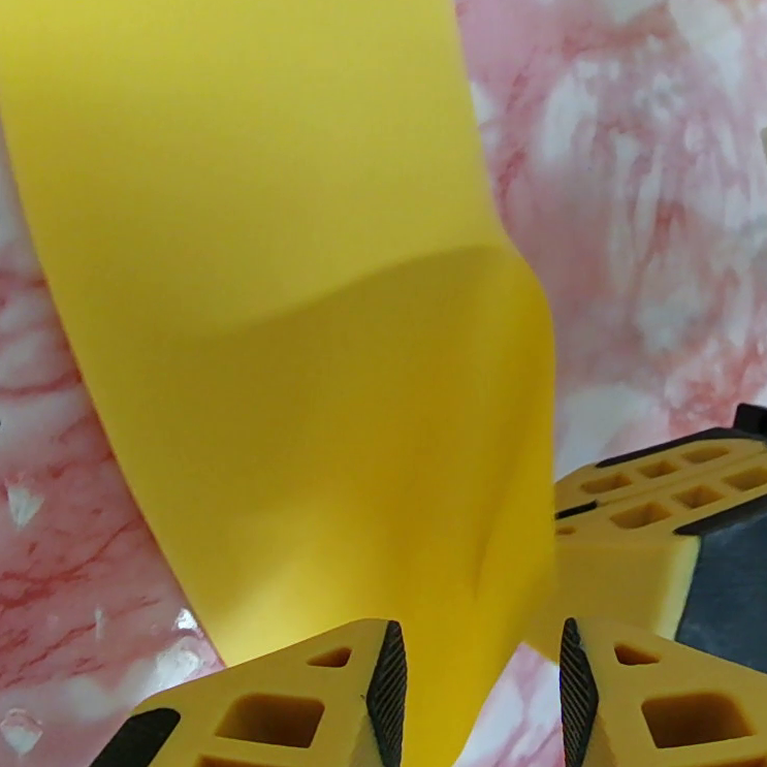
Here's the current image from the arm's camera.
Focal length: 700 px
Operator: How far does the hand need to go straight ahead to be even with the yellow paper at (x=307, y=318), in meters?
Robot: 0.037m
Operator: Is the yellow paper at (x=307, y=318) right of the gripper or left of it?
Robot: Left
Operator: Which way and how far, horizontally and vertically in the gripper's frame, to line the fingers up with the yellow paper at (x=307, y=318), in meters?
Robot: Left by 0.020m, then up by 0.030m
